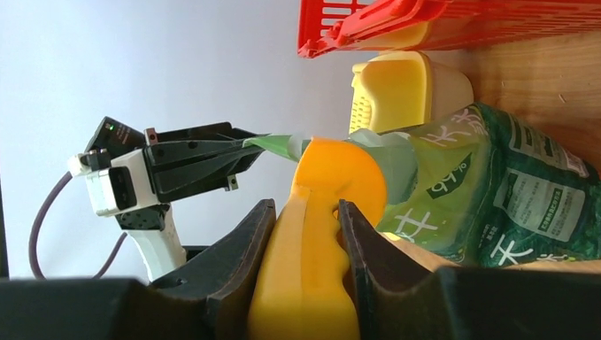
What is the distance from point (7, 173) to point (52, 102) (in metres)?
0.22

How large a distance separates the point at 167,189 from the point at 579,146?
0.40 meters

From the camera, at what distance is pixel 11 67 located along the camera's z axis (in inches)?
36.10

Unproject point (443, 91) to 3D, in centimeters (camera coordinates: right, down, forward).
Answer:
(18.8, -10.3, 49.3)

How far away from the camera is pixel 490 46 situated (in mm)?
494

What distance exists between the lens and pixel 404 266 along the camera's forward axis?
0.263ft

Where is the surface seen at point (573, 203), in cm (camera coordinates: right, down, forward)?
(22.2, 2.7, 30.4)

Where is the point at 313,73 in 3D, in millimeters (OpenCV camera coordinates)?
(36, -255, 1002)

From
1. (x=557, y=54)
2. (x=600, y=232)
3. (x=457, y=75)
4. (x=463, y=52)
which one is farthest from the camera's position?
(x=463, y=52)

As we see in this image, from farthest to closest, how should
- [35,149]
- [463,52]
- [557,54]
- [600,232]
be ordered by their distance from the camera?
[35,149] → [463,52] → [557,54] → [600,232]

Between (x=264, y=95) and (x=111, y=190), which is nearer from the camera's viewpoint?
(x=111, y=190)

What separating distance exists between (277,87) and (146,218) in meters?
0.58

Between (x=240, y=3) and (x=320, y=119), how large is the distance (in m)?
0.36

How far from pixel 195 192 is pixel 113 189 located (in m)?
0.08

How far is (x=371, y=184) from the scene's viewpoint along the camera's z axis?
0.616 feet

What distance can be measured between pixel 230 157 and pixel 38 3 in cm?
83.8

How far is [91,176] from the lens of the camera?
13.88 inches

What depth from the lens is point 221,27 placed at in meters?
0.95

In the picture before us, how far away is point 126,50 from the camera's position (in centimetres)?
93.7

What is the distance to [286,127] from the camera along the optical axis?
1028 mm

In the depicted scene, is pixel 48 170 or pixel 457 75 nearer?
pixel 457 75

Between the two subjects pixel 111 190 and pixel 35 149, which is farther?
pixel 35 149

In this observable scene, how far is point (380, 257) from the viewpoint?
3.42 inches
